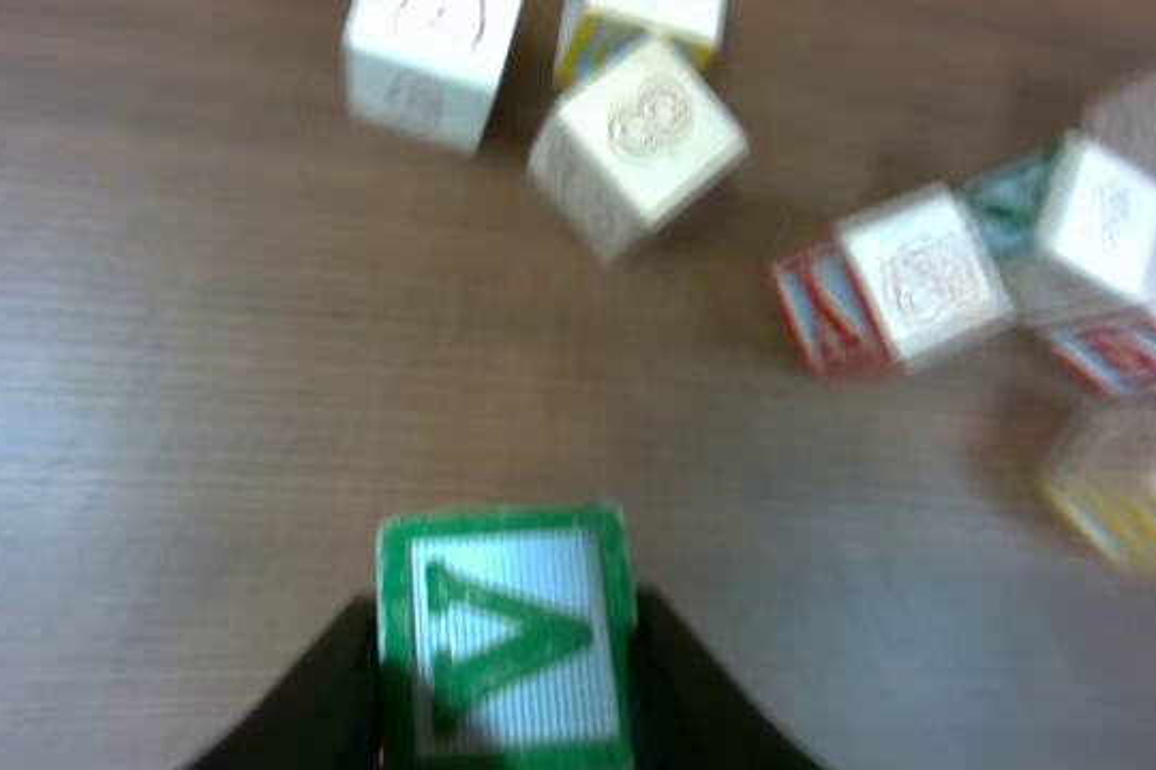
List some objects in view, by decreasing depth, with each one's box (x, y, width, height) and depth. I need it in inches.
- red and white block: [775, 184, 238, 192], 5.5 in
- white wooden block: [529, 38, 220, 223], 5.3 in
- white wooden block: [343, 0, 177, 154], 5.1 in
- green and white block: [379, 505, 257, 265], 3.2 in

